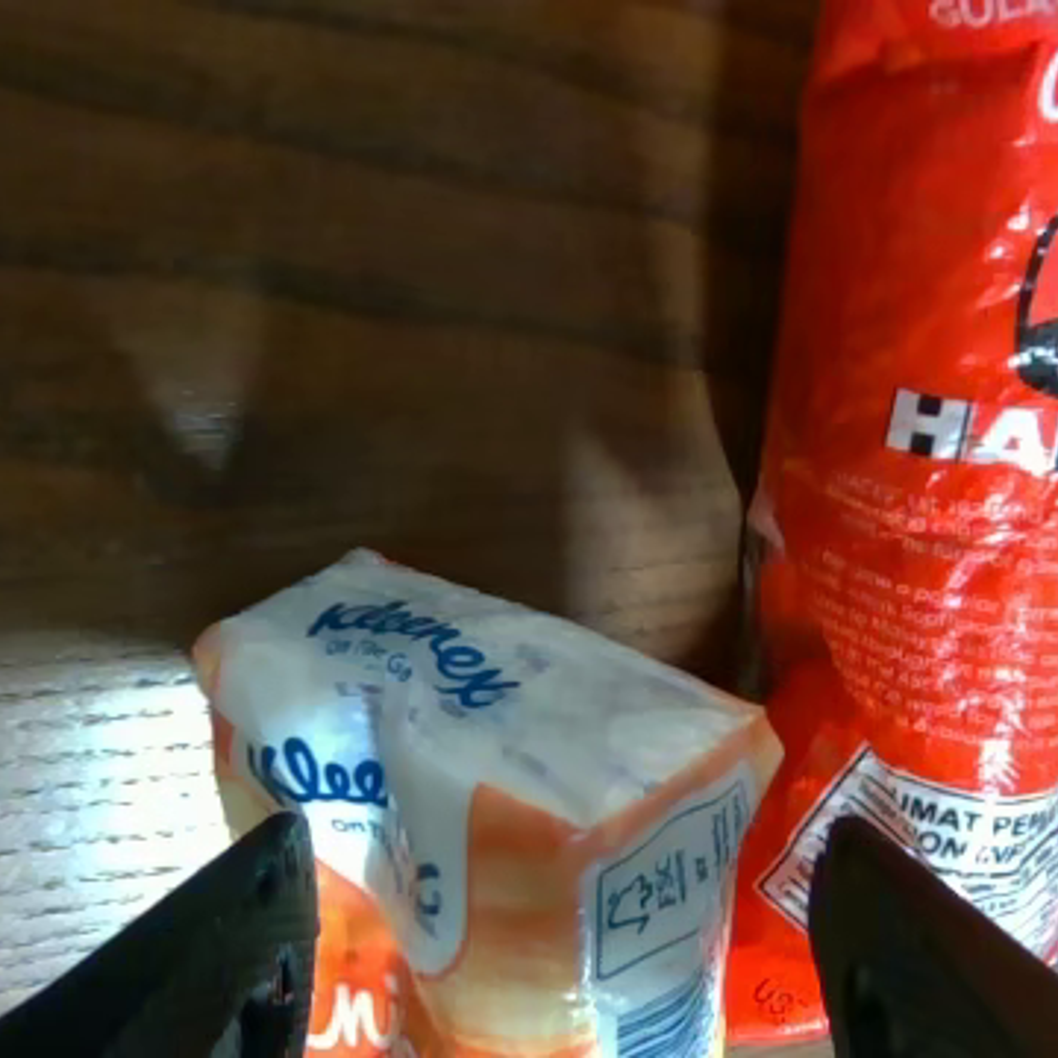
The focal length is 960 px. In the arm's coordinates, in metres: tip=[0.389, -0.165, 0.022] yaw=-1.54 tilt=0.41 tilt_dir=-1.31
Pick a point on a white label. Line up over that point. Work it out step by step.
White label: at (991, 841)
Going straight down, the gripper lands at: (547, 867)
Gap right in the picture: about 0.041 m
Gap up in the picture: about 0.003 m
Picture right, in the arm's axes = (cos(yaw), sin(yaw)) = (cos(-1.54), sin(-1.54)) = (0.031, -1.000)
Picture up, in the arm's axes = (-sin(yaw), cos(yaw)) = (1.000, 0.031)
Move = gap right * picture right + gap up * picture up = 0.041 * (0.031, -1.000) + 0.003 * (1.000, 0.031) = (0.004, -0.041) m
Target = tip + move = (0.389, -0.165) + (0.004, -0.041) = (0.393, -0.206) m
Length of the move = sqrt(0.004^2 + (-0.041)^2) = 0.041 m
Lined up already (within 0.02 m)? 0.041 >= 0.02, so no
